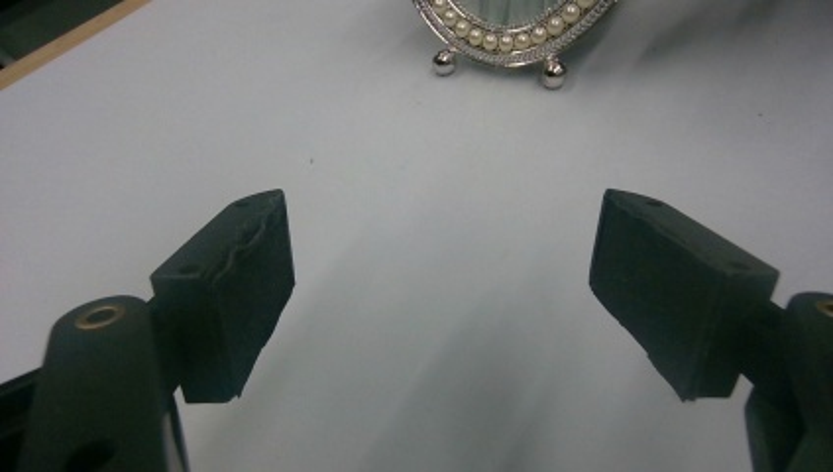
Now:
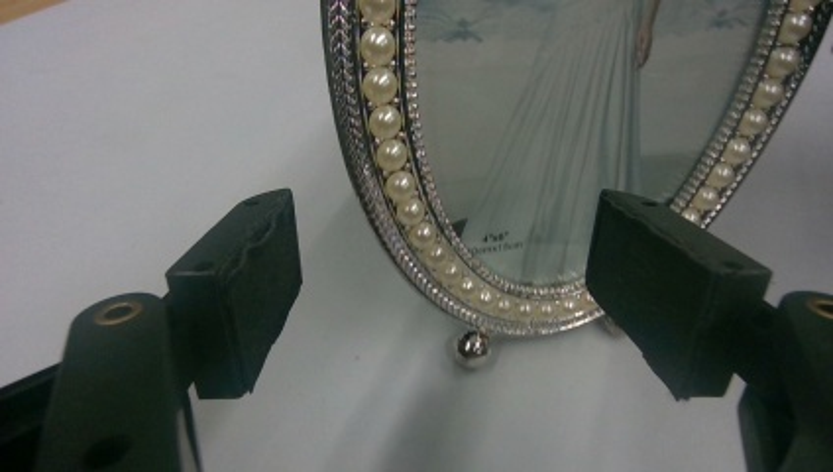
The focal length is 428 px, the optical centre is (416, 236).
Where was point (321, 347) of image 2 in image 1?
[394, 108]
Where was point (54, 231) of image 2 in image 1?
[240, 69]
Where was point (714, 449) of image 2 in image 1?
[671, 147]
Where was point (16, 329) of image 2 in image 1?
[227, 110]
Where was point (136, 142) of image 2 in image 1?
[282, 23]
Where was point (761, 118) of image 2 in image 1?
out of view
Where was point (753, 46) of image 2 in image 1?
out of view
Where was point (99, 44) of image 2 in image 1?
out of view
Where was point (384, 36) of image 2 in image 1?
out of view
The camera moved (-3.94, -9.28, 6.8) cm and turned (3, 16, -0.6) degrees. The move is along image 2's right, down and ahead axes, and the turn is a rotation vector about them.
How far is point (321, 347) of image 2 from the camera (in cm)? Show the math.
Same point in image 1: (394, 108)
Lens distortion: small
With the camera's turn undone = (394, 108) rotated by (-3, -16, 0.6) degrees = (272, 125)
Shift in y = 125 - 347 = -222 px
Pixels from centre = 125 - 236 = -111 px
Depth = (focal length * move down - pixels from centre * move ahead) / shift = (428 * (-9.28) - (-111) * 6.8) / (-222) = (-3971.84 - (-754.8)) / (-222) = -3217.04 / (-222) = 14.5 cm
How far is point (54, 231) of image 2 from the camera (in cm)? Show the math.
Same point in image 1: (240, 69)
Lens distortion: small
With the camera's turn undone = (240, 69) rotated by (-3, -16, 0.6) degrees = (85, 65)
Shift in y = 65 - 231 = -166 px
Pixels from centre = 65 - 236 = -171 px
Depth = (focal length * move down - pixels from centre * move ahead) / shift = (428 * (-9.28) - (-171) * 6.8) / (-166) = (-3971.84 - (-1162.8)) / (-166) = -2809.04 / (-166) = 16.9 cm
